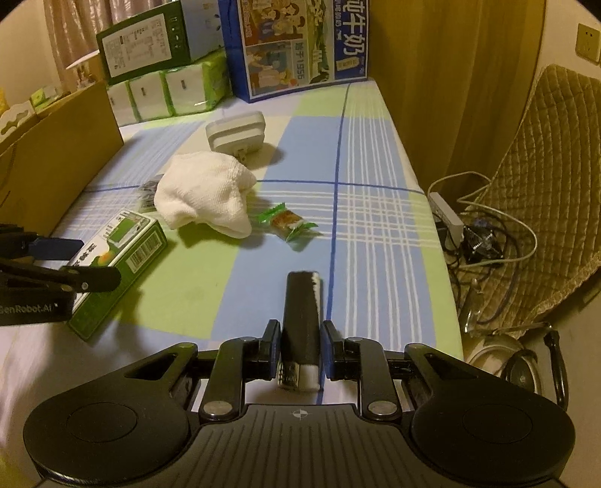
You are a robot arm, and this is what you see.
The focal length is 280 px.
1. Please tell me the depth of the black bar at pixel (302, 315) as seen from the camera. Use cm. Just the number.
15.2
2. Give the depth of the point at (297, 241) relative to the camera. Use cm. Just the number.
22.9
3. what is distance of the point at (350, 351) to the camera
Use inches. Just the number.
3.9
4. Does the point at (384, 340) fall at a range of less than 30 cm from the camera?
Yep.
